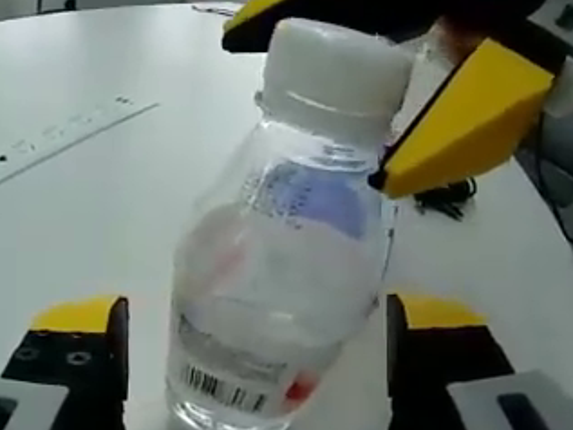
The picture puts the bottle at pixel (x=281, y=280) at a depth of 8.6 centimeters.
Looking at the spot at (x=24, y=22) and the power strip at pixel (x=46, y=145), the one further back is the spot at (x=24, y=22).
The spot at (x=402, y=221) appears at a camera distance of 35.7 centimeters.
